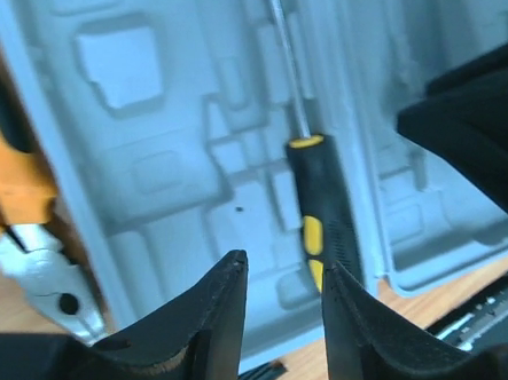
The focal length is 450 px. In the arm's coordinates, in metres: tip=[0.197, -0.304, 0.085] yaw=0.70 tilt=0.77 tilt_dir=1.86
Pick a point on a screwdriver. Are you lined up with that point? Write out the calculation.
Screwdriver: at (329, 236)
Spot straight below the gripper: (234, 224)
Gap right in the picture ≈ 0.042 m
Gap up in the picture ≈ -0.005 m
Picture right, in the arm's axes = (cos(yaw), sin(yaw)) = (cos(0.70), sin(0.70)) = (0.765, 0.644)
Picture up, in the arm's axes = (-sin(yaw), cos(yaw)) = (-0.644, 0.765)
Move = gap right × picture right + gap up × picture up = 0.042 × (0.765, 0.644) + (-0.005) × (-0.644, 0.765) = (0.035, 0.023) m
Target = tip + move = (0.197, -0.304) + (0.035, 0.023) = (0.232, -0.281) m
Distance to move = √(0.035² + 0.023²) = 0.042 m
Lined up (within 0.02 m)? 0.042 ≥ 0.02, so no
